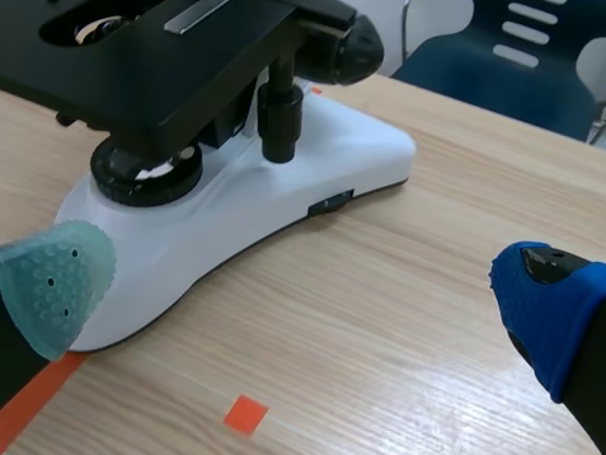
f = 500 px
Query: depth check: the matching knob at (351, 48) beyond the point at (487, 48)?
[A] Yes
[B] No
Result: [B] No
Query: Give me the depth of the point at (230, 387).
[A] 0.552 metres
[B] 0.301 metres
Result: [B] 0.301 metres
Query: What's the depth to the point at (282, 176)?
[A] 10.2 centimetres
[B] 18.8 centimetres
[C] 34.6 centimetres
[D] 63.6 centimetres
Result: [C] 34.6 centimetres
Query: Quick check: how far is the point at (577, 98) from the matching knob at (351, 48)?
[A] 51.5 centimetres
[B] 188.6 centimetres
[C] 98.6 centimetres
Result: [C] 98.6 centimetres
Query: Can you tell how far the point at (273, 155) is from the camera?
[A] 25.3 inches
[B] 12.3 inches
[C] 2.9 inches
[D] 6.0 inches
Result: [B] 12.3 inches
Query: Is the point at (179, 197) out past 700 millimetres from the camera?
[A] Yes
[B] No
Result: [B] No
